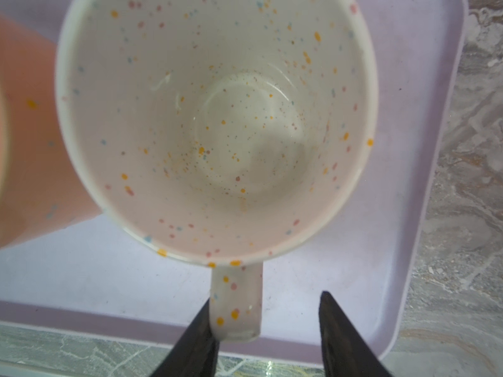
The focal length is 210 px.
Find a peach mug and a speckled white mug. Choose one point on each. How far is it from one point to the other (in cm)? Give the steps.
Peach mug: pixel (27, 197), depth ≈ 6.8 cm
Speckled white mug: pixel (216, 100), depth ≈ 13.9 cm
Offset in the image plane ≈ 7.1 cm
Depth offset = 13.9 - 6.8 = 7.1 cm
Total distance = √(offset in the image plane² + depth offset²) = √(7.1² + 7.1²) = 10.0 cm
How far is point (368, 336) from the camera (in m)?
0.169
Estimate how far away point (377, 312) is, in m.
0.168
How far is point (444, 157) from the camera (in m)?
0.160
